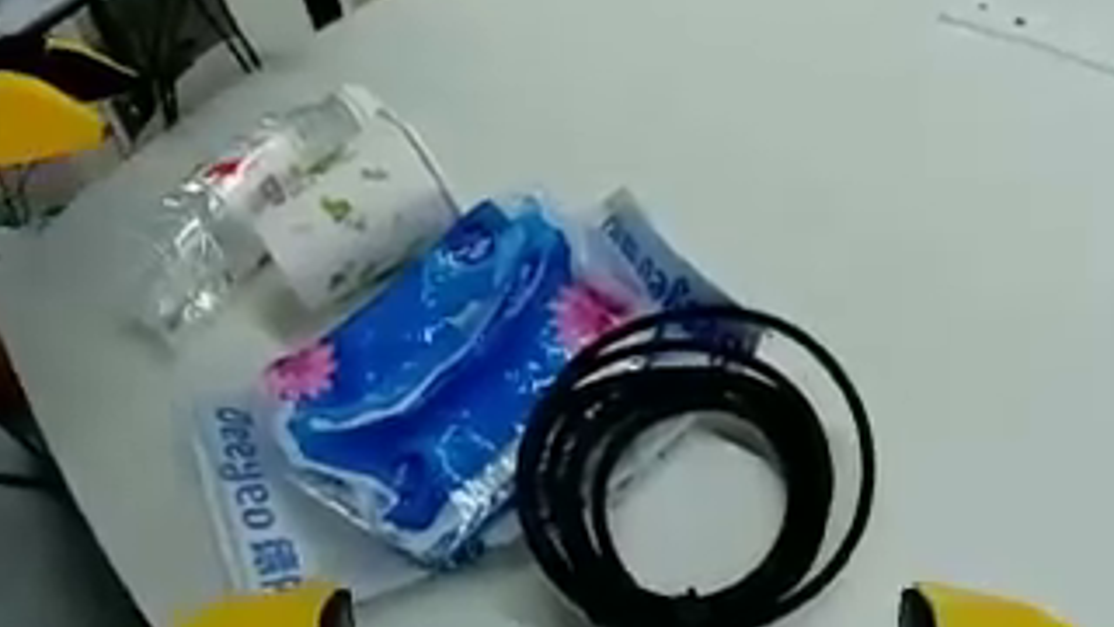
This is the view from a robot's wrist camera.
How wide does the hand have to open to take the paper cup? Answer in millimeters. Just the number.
52
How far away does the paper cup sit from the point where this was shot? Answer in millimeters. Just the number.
301
